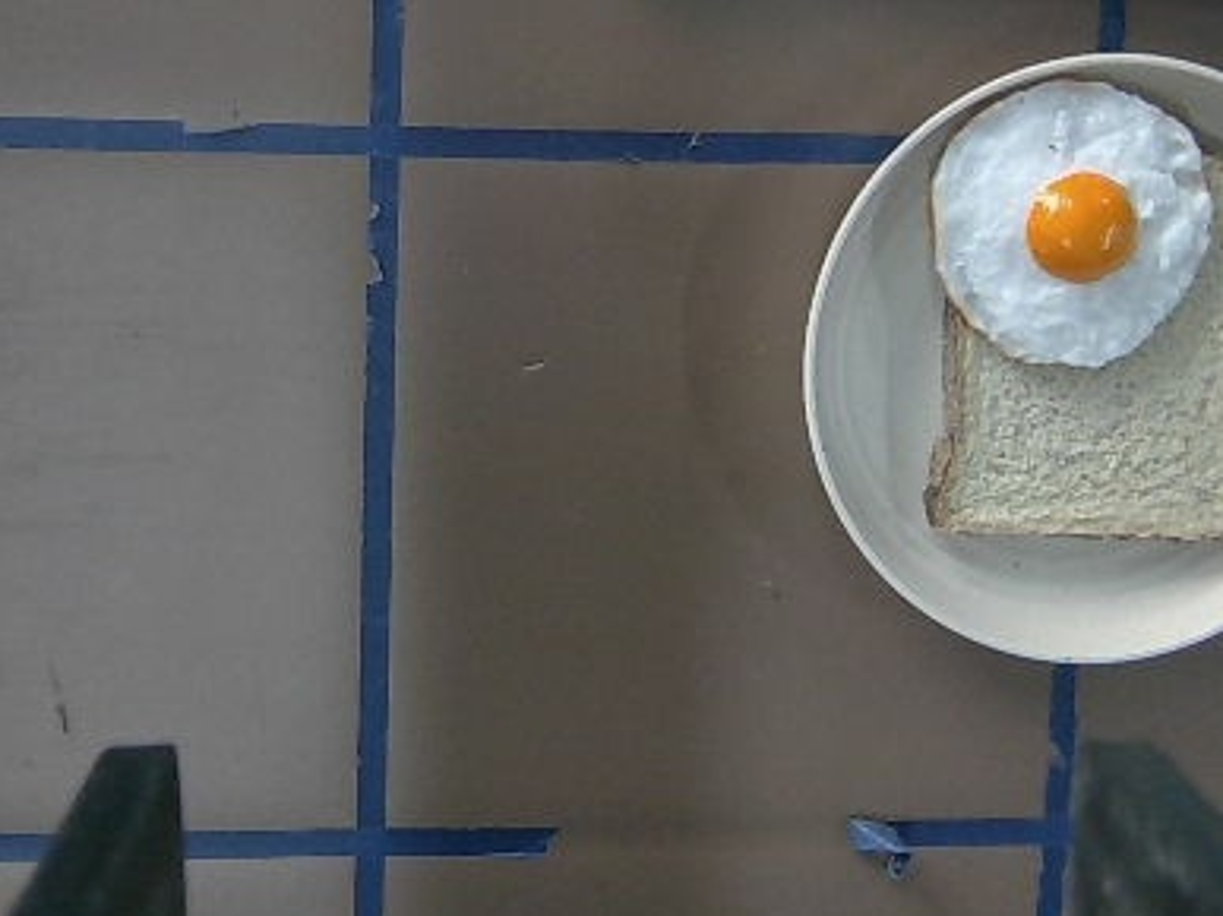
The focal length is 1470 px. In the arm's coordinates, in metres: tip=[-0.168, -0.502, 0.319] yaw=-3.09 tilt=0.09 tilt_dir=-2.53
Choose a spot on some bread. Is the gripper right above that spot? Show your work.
Bread: at (1136, 446)
Spot straight below the gripper: (470, 369)
Error right in the image ≈ 0.217 m
Error up in the image ≈ -0.030 m
Image right, in the arm's axes = (cos(yaw), sin(yaw)) = (cos(-3.09), sin(-3.09)) = (-0.999, -0.052)
Image up, in the arm's axes = (-sin(yaw), cos(yaw)) = (0.052, -0.999)
Move = error right * image right + error up * image up = 0.217 * (-0.999, -0.052) + (-0.030) * (0.052, -0.999) = (-0.218, 0.019) m
Goal = tip + move = (-0.168, -0.502) + (-0.218, 0.019) = (-0.386, -0.483) m
Distance to move = sqrt((-0.218)^2 + 0.019^2) = 0.219 m
Lined up (within 0.02 m)? 0.219 >= 0.02, so no
